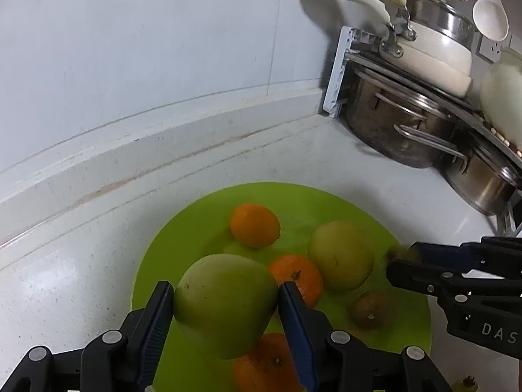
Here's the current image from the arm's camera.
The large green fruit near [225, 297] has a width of 4.2 centimeters.
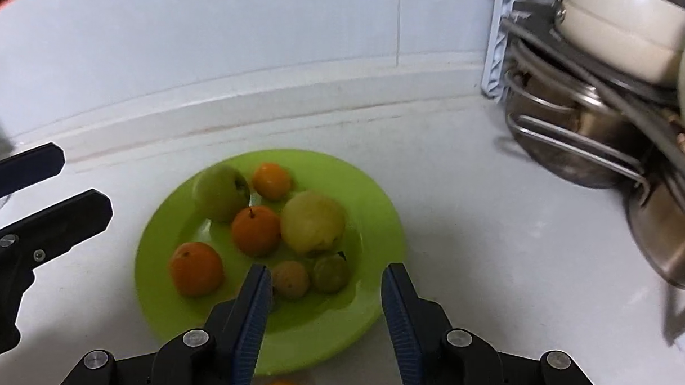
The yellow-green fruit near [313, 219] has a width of 4.7 centimeters.
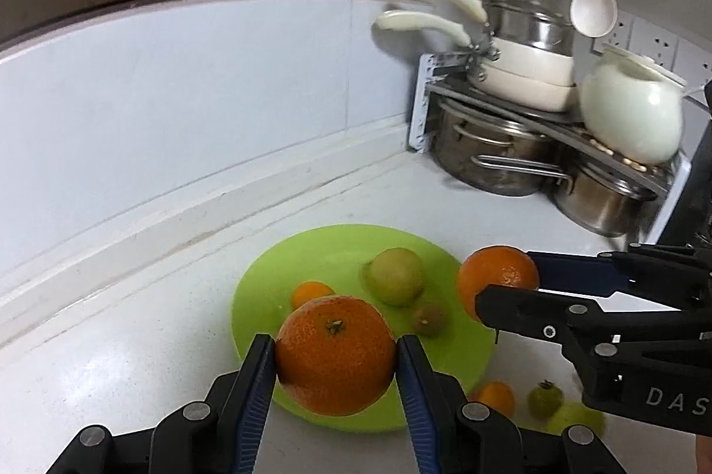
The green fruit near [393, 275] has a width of 5.0 centimeters.
